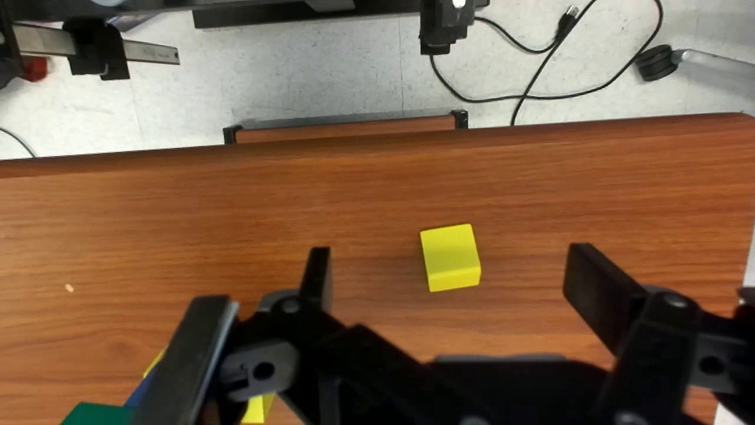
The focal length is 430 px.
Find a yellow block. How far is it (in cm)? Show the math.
Location: (449, 247)
Endpoints: (446, 227), (456, 288)
Size in the image = √((456 - 446)² + (288 - 227)²) = 62 px
Actual size ≈ 3.7 cm
Depth = focal length · actual size / size in the image = 430 · 3.7 / 62 = 25.7 cm
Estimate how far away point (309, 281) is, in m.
0.128
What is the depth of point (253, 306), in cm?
26.9
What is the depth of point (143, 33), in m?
0.965
